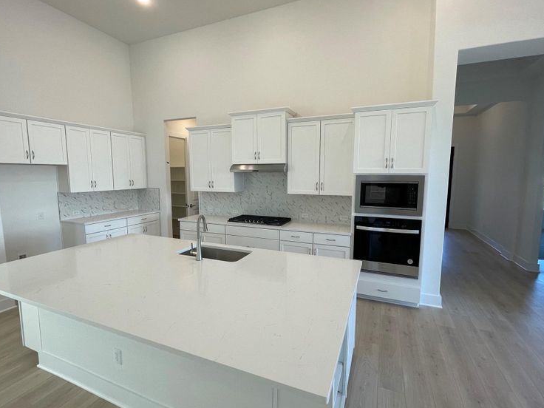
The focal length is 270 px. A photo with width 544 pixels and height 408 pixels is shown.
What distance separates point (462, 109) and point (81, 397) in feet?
27.7

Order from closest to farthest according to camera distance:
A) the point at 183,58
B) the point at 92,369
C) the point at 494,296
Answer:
the point at 92,369 < the point at 494,296 < the point at 183,58

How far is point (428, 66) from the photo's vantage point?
129 inches

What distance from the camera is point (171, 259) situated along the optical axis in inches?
83.6

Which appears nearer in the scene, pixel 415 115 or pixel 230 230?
pixel 415 115

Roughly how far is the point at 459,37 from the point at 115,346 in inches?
161

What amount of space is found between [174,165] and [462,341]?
5331 millimetres

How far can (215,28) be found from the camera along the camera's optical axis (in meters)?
4.31

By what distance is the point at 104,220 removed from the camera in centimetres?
404

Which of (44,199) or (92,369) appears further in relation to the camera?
(44,199)

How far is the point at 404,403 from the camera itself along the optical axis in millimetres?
1813

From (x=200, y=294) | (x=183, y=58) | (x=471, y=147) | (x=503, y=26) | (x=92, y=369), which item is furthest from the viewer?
(x=471, y=147)

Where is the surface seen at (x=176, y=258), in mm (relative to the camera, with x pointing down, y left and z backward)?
(432, 766, -2141)

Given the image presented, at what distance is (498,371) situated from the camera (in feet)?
6.97

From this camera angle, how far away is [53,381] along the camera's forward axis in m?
1.96

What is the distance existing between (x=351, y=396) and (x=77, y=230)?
13.2 feet

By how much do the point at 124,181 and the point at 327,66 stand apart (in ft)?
12.3

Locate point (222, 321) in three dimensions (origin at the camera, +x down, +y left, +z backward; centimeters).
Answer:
(54, 23, -124)

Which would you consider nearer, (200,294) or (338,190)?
(200,294)

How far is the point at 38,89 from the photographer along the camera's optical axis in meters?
3.69

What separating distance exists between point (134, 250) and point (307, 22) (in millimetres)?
3638

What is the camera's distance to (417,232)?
297 cm

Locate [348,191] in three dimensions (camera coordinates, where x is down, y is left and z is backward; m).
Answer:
(-0.15, -0.95, -3.42)
